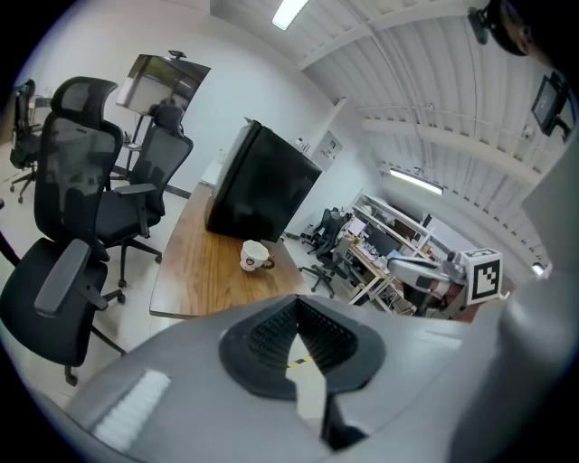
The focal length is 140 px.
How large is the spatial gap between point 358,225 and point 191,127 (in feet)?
11.705

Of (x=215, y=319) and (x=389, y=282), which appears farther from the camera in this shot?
(x=389, y=282)

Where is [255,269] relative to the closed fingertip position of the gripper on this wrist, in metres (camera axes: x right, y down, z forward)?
(-0.155, 0.111, 0.430)

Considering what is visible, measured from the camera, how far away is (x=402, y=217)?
282.8 centimetres

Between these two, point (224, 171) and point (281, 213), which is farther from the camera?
point (281, 213)

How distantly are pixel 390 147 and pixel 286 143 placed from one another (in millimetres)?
3305

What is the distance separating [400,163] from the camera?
8.604 ft

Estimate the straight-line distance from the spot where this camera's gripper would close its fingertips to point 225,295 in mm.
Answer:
358

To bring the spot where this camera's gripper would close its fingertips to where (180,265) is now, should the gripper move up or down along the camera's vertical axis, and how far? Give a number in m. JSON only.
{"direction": "down", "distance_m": 0.058}

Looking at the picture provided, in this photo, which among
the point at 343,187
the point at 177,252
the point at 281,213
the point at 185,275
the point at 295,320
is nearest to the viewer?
the point at 295,320

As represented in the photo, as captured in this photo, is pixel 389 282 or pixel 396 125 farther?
pixel 389 282

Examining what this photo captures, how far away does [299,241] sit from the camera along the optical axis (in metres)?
3.069

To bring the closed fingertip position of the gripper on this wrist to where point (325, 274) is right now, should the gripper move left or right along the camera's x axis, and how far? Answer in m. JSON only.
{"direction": "right", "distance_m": 0.531}

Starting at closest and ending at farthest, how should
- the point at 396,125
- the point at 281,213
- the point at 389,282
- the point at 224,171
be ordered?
the point at 224,171, the point at 281,213, the point at 396,125, the point at 389,282

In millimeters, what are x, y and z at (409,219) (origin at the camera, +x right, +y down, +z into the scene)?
(2798, -236, 2655)

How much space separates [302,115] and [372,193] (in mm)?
2926

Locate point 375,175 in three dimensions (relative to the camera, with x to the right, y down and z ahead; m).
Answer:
(2.352, -1.489, 3.321)

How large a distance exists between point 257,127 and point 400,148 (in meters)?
3.253

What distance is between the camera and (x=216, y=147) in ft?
5.484

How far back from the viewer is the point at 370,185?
341.7 cm

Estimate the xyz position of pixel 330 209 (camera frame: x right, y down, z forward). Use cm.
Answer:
(91.9, -46.7, 311.7)

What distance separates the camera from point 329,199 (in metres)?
2.927

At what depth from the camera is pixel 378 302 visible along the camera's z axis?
8.236 ft

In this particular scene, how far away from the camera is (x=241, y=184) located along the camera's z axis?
1.652 ft

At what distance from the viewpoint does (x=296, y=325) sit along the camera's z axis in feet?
0.334

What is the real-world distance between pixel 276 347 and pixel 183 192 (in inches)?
98.14

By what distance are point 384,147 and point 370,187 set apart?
1174 millimetres
